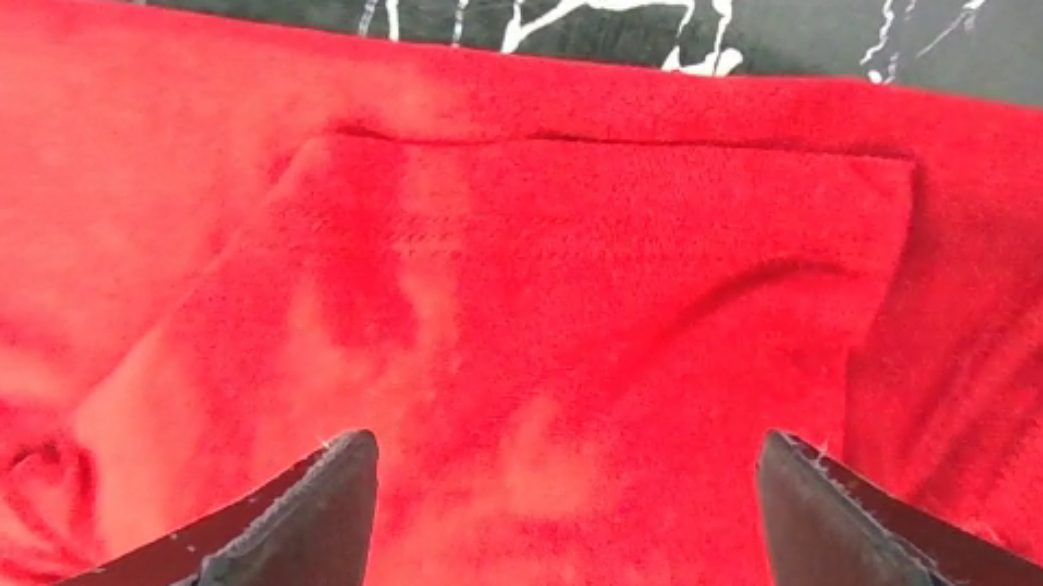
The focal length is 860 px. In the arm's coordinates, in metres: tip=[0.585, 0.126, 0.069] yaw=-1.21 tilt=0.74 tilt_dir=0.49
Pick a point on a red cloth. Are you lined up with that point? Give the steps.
Red cloth: pixel (181, 249)
Going straight down, the gripper lands at: (593, 393)
Offset right in the picture ≈ -0.101 m
Offset up in the picture ≈ 0.034 m
Picture right, in the arm's axes = (cos(yaw), sin(yaw)) = (cos(-1.21), sin(-1.21)) = (0.353, -0.936)
Picture up, in the arm's axes = (-sin(yaw), cos(yaw)) = (0.936, 0.353)
Move = offset right × picture right + offset up × picture up = -0.101 × (0.353, -0.936) + 0.034 × (0.936, 0.353) = (-0.004, 0.107) m
Target = tip + move = (0.585, 0.126) + (-0.004, 0.107) = (0.581, 0.233) m
Length of the move = √((-0.004)² + 0.107²) = 0.107 m
Lined up (within 0.02 m)? 0.107 ≥ 0.02, so no
